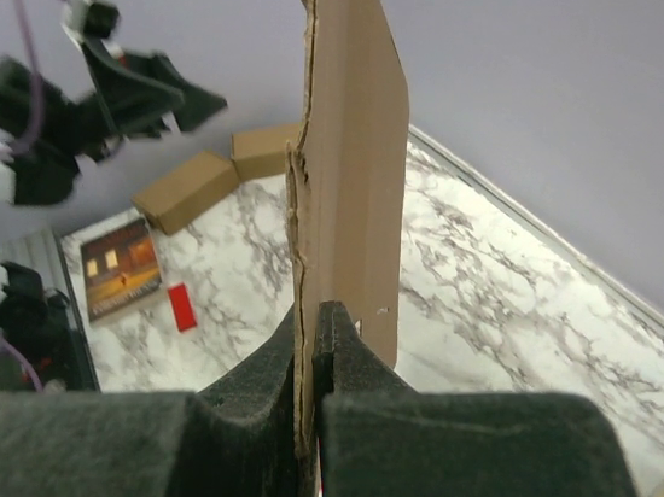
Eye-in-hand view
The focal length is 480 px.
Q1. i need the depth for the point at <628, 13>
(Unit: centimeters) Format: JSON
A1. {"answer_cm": 54.0}

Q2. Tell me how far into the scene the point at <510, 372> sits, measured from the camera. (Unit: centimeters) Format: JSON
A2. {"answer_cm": 63.4}

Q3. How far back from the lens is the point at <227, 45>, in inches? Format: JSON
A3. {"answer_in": 35.2}

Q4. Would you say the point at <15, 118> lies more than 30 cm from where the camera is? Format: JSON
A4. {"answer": true}

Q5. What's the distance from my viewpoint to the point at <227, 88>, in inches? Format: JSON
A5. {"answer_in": 37.2}

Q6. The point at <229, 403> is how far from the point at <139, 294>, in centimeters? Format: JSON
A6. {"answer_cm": 76.0}

